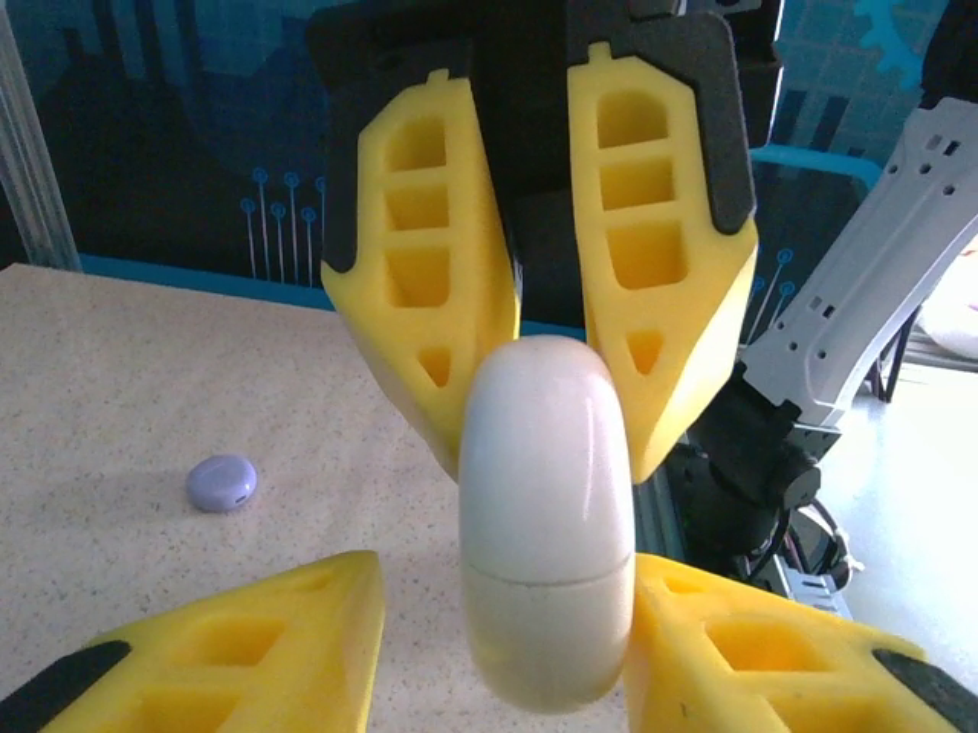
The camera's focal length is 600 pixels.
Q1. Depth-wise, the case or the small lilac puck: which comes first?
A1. the case

